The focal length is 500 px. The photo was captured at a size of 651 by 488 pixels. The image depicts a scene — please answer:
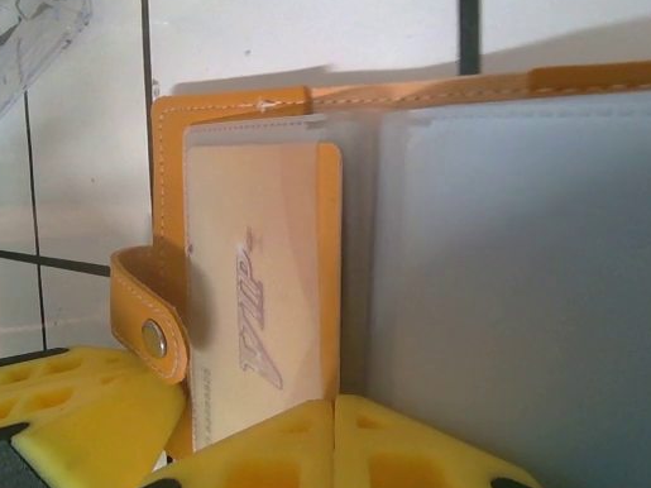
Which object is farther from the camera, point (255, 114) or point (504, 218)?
point (255, 114)

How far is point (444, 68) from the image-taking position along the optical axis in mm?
84

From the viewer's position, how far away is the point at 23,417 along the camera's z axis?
4.55 inches

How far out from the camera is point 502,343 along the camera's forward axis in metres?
0.071

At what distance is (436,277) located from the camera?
7.7cm

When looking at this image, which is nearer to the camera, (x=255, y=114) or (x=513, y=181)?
(x=513, y=181)

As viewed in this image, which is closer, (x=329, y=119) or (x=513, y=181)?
(x=513, y=181)

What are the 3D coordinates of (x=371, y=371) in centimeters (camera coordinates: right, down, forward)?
(0.8, 2.3, 8.9)

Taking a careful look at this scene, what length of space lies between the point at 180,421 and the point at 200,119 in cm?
8.4

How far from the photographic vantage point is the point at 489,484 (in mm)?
61

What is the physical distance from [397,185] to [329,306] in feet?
0.084

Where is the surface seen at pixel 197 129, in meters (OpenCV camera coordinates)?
(-0.031, -0.027, 0.119)

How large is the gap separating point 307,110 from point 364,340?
4.8 cm

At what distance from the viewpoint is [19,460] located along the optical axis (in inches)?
4.13

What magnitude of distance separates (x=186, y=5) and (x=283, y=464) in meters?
0.115

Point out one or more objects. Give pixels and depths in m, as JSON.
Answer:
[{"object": "blue-grey sleeve page", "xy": [550, 300], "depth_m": 0.066}, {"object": "VIP card", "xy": [261, 312], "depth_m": 0.106}]

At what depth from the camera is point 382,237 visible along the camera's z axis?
84 mm

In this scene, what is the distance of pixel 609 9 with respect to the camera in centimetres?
6.7
